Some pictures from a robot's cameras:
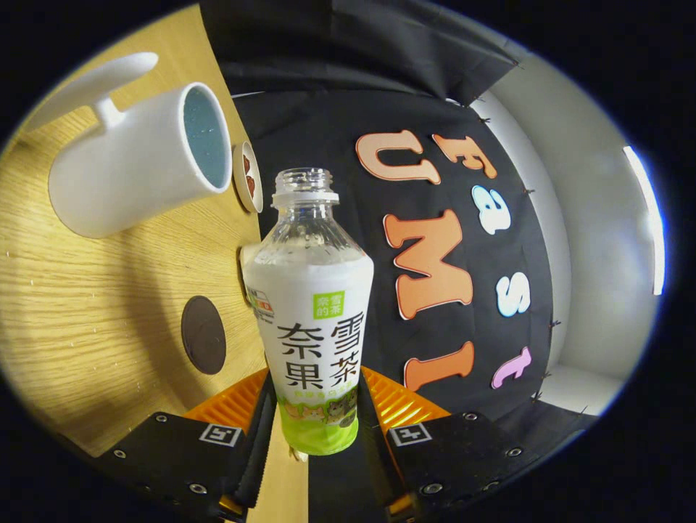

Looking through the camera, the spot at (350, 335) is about 96 mm away.
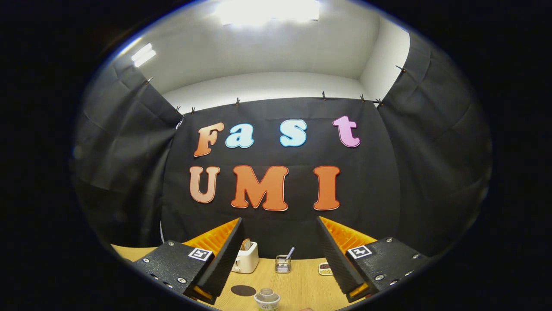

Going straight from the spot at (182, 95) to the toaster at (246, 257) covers 3606 mm.
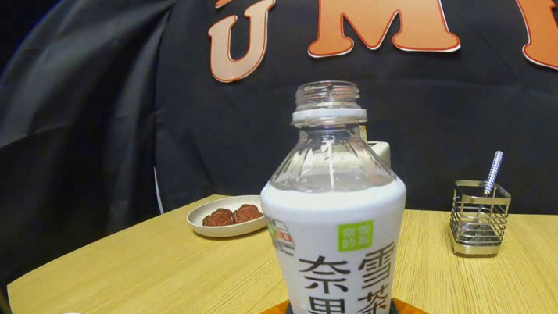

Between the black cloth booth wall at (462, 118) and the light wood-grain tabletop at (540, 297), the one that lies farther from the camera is the black cloth booth wall.
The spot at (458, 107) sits 395 mm from the camera.
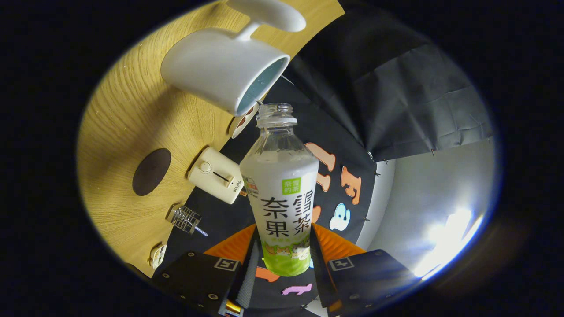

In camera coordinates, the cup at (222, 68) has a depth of 62 mm.
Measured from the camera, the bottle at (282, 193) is 87 mm away.
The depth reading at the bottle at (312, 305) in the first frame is 84 mm.
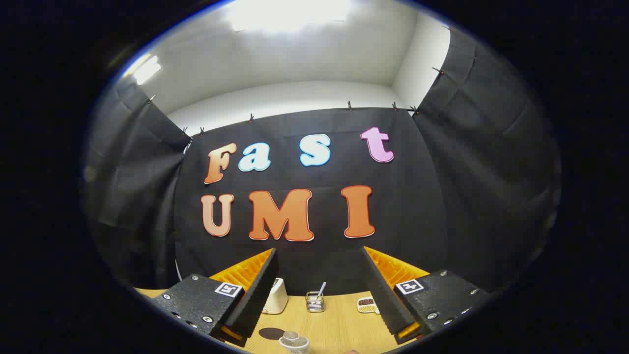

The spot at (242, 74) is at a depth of 1855 mm.
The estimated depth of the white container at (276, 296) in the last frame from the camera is 423 mm.
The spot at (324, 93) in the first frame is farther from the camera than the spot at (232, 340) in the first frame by 554 mm.
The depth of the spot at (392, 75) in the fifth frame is 1889 mm.
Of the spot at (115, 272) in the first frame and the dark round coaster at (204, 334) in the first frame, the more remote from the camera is the dark round coaster at (204, 334) in the first frame.
